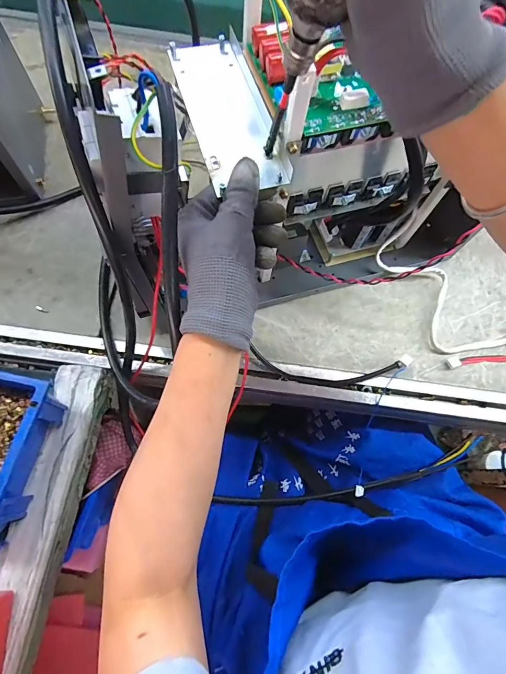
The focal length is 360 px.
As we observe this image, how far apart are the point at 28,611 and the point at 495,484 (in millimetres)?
1021

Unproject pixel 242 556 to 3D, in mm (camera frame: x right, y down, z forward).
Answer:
(-13, 289, 469)

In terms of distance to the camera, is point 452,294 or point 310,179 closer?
point 310,179

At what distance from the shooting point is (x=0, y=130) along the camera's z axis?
440 millimetres

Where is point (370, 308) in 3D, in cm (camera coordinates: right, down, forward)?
(16.9, -4.1, 51.0)

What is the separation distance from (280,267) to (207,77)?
242mm

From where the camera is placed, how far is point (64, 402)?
0.42 m

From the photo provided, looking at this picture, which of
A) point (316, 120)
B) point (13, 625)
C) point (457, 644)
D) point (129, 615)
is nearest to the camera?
point (457, 644)

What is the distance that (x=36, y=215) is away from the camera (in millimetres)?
535

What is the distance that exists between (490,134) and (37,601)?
51.5 cm

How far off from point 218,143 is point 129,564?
329mm

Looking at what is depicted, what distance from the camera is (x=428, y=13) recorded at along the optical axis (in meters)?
0.14

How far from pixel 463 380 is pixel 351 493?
0.702 feet

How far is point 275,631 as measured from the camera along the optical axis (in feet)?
0.71

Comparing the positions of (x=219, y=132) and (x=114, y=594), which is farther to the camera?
(x=219, y=132)

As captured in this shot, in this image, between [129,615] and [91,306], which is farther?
[91,306]

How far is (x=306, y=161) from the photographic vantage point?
36.3 cm

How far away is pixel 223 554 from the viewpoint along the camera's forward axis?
1.557 ft

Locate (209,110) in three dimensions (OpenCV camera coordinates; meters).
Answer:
(-0.038, -0.200, 0.315)

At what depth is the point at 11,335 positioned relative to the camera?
472mm

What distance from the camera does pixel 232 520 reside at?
1.650 ft

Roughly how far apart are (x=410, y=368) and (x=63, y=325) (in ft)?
1.54

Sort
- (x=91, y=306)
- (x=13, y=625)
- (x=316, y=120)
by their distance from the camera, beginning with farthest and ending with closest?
(x=91, y=306), (x=13, y=625), (x=316, y=120)
